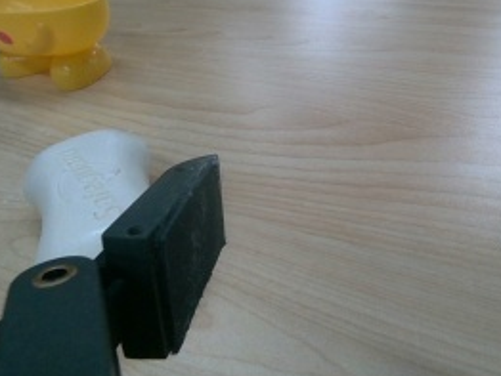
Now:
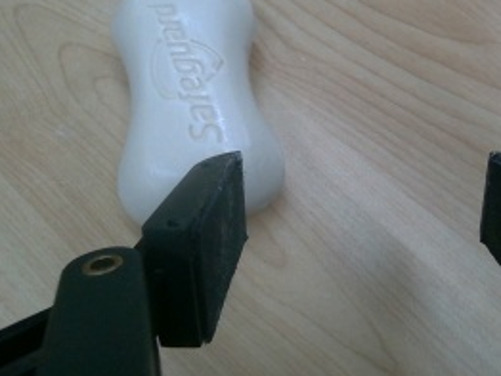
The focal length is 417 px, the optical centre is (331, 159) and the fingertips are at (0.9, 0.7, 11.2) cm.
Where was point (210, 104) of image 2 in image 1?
[110, 195]
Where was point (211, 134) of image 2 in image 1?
[113, 213]
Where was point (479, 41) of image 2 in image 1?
[336, 123]
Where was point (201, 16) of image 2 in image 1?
[99, 148]
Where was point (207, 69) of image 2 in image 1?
[106, 176]
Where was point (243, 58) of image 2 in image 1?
[140, 170]
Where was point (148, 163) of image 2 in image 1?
[60, 240]
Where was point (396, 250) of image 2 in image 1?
[342, 287]
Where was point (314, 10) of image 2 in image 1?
[201, 143]
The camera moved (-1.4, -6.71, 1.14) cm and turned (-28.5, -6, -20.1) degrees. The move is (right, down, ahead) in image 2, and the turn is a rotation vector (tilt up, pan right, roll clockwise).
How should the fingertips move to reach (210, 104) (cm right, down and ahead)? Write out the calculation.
Match in image 1: (110, 195)
Lens distortion: small
Without the rotation = (110, 195) rotated by (28.5, 6, 20.1) degrees = (178, -96)
Parallax in y = -96 − 104 = -200 px
Pixels from centre = -96 − 159 = -255 px
Depth = (focal length × move down − pixels from centre × move ahead) ÷ parallax = (417 × (-6.71) − (-255) × 1.14) ÷ (-200) = (-2798.07 − (-290.7)) ÷ (-200) = -2507.37 ÷ (-200) = 12.5 cm
Right of the camera = (x − centre x) × depth ÷ focal length = (210 − 331) × 12.5 ÷ 417 = -3.6 cm
Down from the camera = (y − centre y) × depth ÷ focal length = (104 − 159) × 12.5 ÷ 417 = -1.6 cm
From the fingertips = (right, down, depth) − fingertips = (-3.6, -1.6, 12.5) − (0.9, 0.7, 11.2) = (-4.5, -2.3, 1.3) cm
Between the fingers? no
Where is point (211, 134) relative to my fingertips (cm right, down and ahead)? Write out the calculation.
Match in image 1: (113, 213)
Lens distortion: small
Without the rotation = (113, 213) rotated by (28.5, 6, 20.1) degrees = (179, -74)
Parallax in y = -74 − 134 = -208 px
Pixels from centre = -74 − 159 = -233 px
Depth = (focal length × move down − pixels from centre × move ahead) ÷ parallax = (417 × (-6.71) − (-233) × 1.14) ÷ (-208) = (-2798.07 − (-265.62)) ÷ (-208) = -2532.45 ÷ (-208) = 12.2 cm
Right of the camera = (x − centre x) × depth ÷ focal length = (211 − 331) × 12.2 ÷ 417 = -3.5 cm
Down from the camera = (y − centre y) × depth ÷ focal length = (134 − 159) × 12.2 ÷ 417 = -0.7 cm
From the fingertips = (right, down, depth) − fingertips = (-3.5, -0.7, 12.2) − (0.9, 0.7, 11.2) = (-4.4, -1.4, 1.0) cm
Between the fingers? maybe
